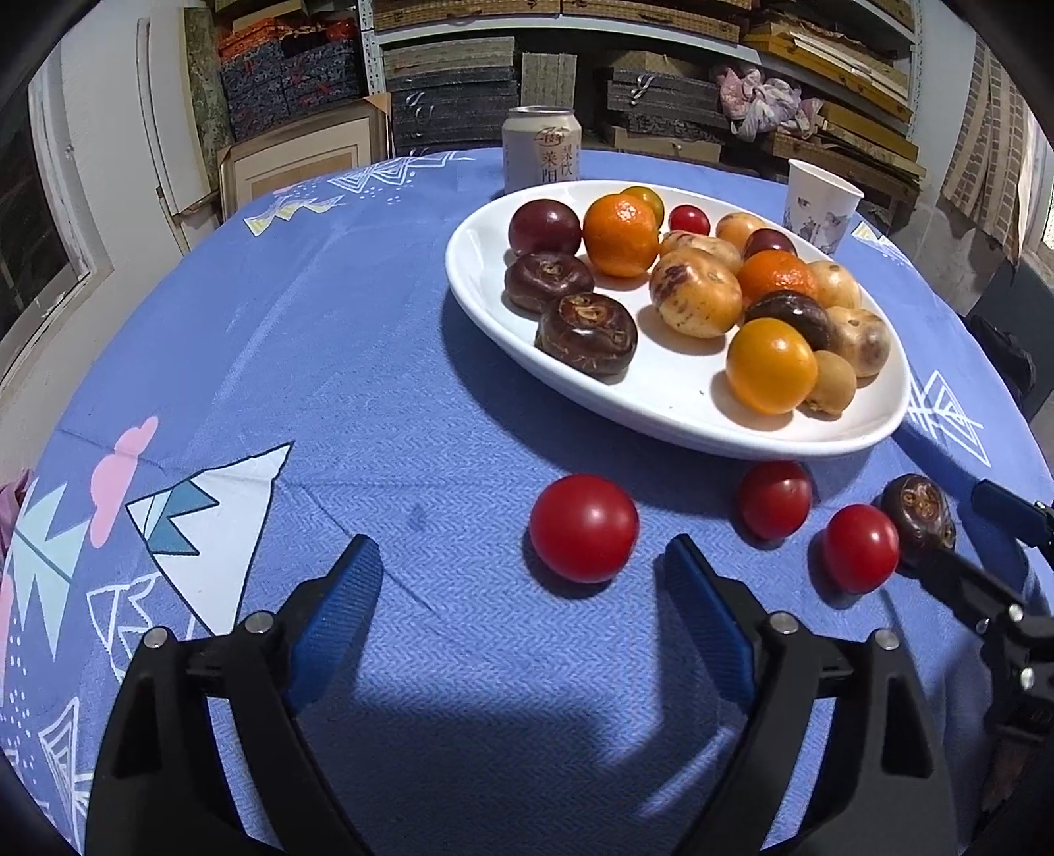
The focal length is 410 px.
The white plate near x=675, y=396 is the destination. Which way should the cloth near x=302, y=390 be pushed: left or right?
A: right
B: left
A
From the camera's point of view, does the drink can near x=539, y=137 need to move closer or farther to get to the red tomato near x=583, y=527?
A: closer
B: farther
A
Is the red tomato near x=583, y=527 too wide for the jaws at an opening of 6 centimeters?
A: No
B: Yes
A
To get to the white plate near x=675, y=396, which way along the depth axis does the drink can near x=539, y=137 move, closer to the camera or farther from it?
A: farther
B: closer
B
